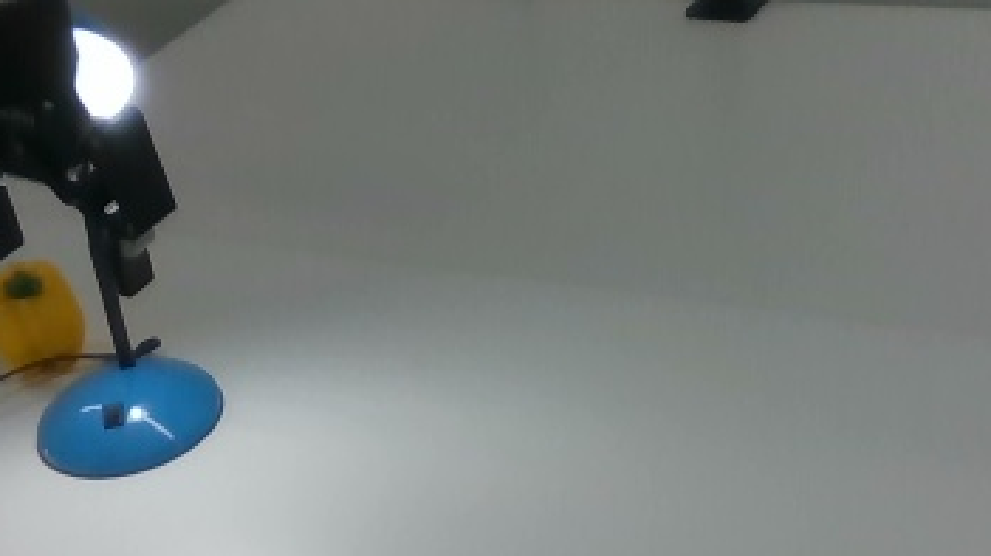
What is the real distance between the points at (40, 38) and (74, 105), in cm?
4.0
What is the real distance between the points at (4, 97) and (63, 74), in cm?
3.1
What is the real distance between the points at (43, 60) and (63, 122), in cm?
3.2
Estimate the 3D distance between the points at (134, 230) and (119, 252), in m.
0.03
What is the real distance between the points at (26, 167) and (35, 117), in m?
0.03
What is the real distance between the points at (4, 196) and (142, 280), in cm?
10.3
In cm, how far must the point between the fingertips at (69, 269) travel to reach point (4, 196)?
5.4
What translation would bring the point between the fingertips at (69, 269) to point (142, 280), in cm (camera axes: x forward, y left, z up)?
-3.3, -4.6, -0.7
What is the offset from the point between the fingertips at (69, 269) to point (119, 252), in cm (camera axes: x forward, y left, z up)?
-4.3, -3.7, 0.6
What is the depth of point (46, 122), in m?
0.83
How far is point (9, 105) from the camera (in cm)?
80.9
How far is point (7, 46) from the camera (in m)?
0.79
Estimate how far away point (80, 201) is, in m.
0.84
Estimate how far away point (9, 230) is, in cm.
92.4
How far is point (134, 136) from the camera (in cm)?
82.7
